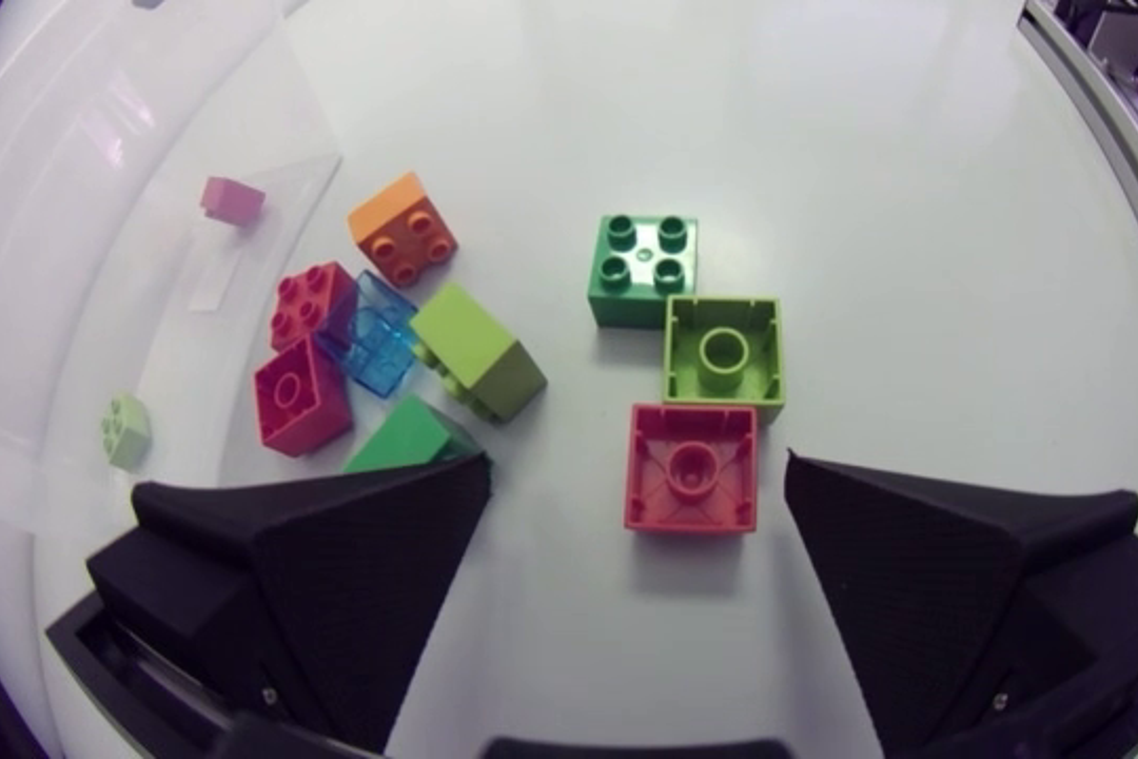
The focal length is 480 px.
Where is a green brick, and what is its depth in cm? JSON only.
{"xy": [643, 266], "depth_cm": 14.4}
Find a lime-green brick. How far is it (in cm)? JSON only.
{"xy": [483, 365], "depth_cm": 12.0}
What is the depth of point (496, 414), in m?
0.137
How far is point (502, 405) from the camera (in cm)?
13.7
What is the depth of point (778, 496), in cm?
12.8
